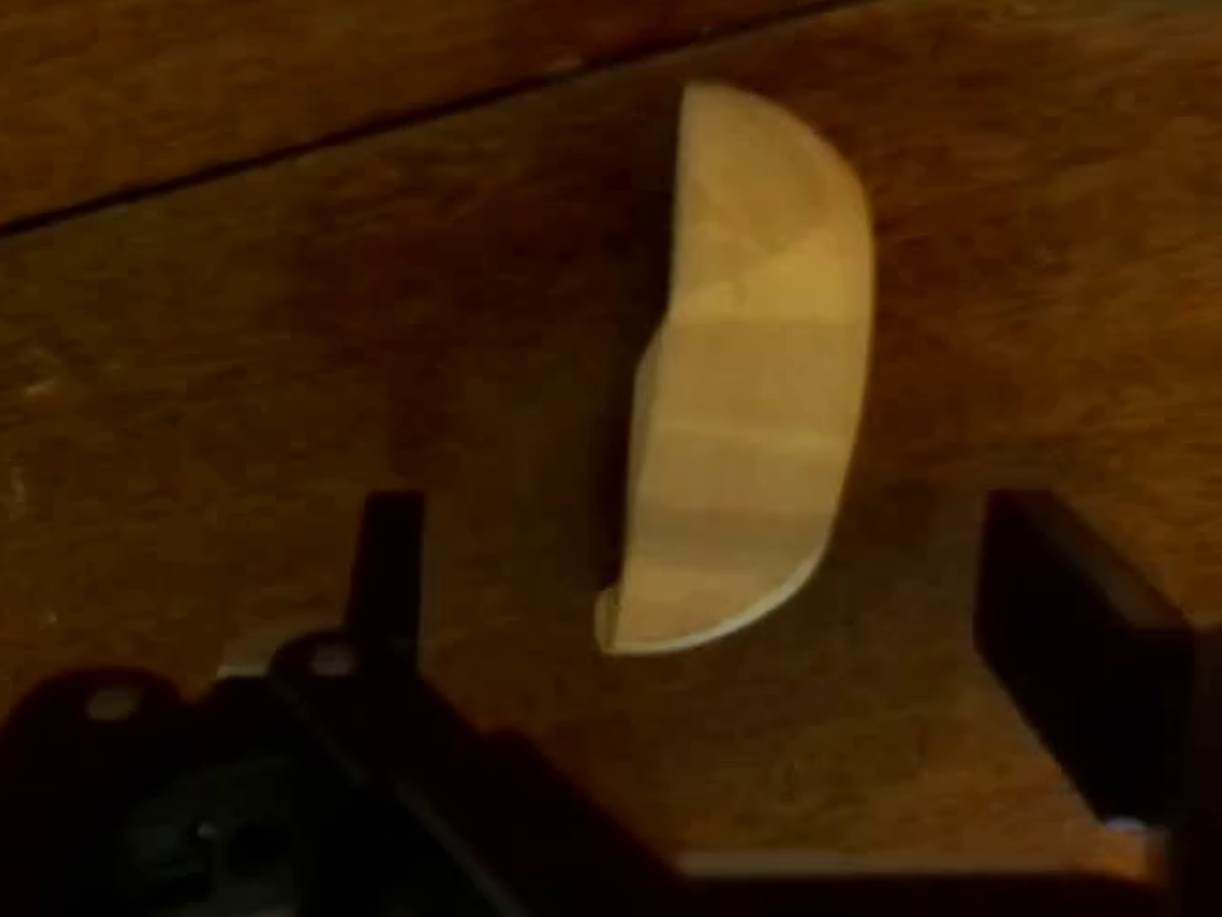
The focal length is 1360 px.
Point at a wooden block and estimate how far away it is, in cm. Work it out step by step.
Location: (756, 351)
Opposite edges: (708, 641), (796, 117)
Apparent size = √((796 - 708)² + (641 - 117)²) = 531 px
True size ≈ 6.1 cm
Distance from the camera = focal length × true size / apparent size = 1360 × 6.1 / 531 = 15.6 cm
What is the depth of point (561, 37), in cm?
15.7
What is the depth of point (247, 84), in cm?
16.0
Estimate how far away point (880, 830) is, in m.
0.203
